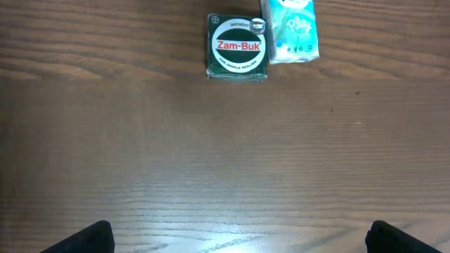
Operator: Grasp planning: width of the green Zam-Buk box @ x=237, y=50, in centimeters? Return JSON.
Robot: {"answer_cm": 6.0}
